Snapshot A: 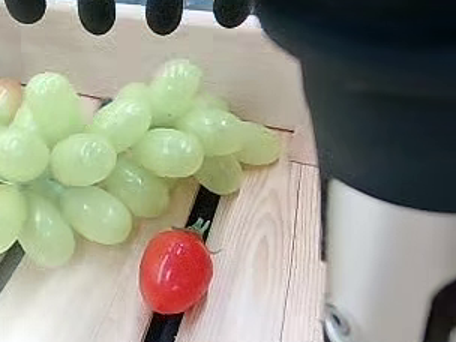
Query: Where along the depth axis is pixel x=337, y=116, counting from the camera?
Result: about 6.6 cm
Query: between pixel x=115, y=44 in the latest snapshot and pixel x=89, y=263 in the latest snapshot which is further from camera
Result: pixel x=115, y=44 in the latest snapshot
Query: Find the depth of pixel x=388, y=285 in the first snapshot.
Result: about 7.5 cm
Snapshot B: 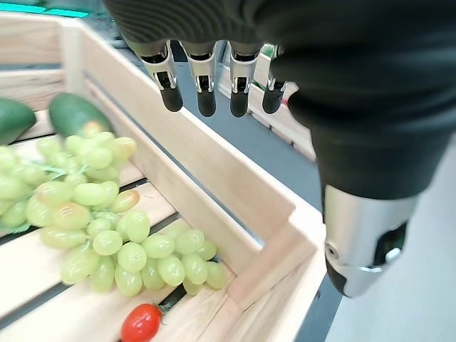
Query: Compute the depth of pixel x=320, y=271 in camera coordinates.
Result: about 13.9 cm
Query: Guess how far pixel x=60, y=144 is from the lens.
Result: about 29.2 cm
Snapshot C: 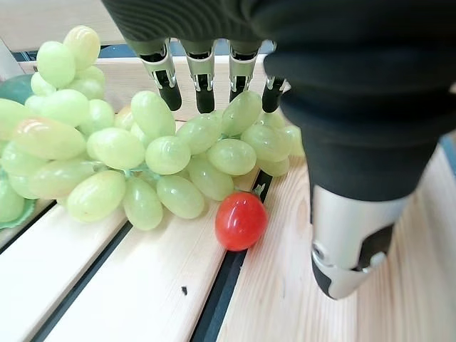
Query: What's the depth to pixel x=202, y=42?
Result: about 11.8 cm
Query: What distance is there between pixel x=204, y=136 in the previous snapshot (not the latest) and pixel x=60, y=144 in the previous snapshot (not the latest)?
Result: about 21.5 cm
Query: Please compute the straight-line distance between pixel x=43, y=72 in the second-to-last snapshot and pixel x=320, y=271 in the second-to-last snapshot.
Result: about 44.8 cm
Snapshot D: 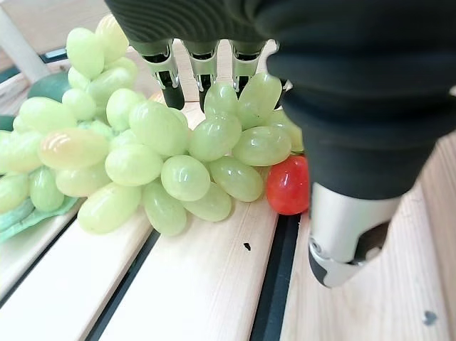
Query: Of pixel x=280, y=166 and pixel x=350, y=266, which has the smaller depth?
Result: pixel x=350, y=266
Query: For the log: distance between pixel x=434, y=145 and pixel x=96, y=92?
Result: about 19.6 cm
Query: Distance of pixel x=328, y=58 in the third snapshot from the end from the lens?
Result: about 4.8 cm
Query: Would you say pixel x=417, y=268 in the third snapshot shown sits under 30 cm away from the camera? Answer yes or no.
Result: yes
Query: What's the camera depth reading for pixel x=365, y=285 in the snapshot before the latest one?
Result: about 10.8 cm
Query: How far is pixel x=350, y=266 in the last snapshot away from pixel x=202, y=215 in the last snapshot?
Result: about 8.4 cm
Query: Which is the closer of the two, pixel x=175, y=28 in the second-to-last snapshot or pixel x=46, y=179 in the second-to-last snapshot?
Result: pixel x=175, y=28 in the second-to-last snapshot
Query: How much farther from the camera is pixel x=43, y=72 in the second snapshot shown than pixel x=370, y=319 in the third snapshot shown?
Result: 23.4 cm
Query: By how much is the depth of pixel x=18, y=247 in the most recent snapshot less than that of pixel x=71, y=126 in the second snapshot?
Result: 13.7 cm
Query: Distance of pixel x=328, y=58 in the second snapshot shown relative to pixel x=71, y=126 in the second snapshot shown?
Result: about 34.3 cm
